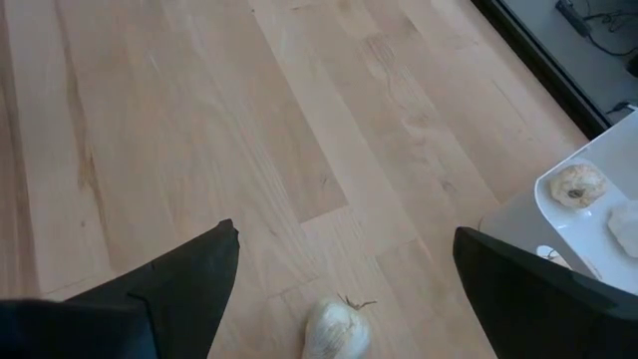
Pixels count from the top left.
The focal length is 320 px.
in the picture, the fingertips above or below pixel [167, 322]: above
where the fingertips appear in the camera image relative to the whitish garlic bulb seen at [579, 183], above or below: below
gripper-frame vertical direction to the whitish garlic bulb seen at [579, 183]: down
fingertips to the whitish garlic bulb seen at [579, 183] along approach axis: 17.1 centimetres
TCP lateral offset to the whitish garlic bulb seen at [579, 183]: 21.9 centimetres right
